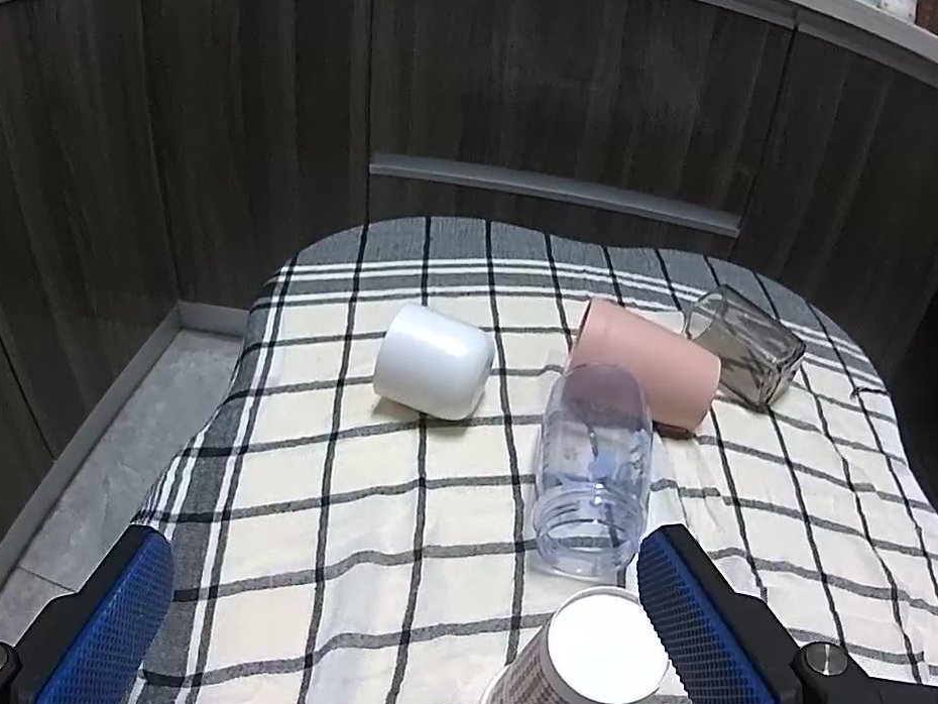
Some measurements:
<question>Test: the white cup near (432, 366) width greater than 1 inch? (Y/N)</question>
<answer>Y</answer>
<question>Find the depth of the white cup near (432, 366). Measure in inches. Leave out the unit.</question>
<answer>15.4</answer>
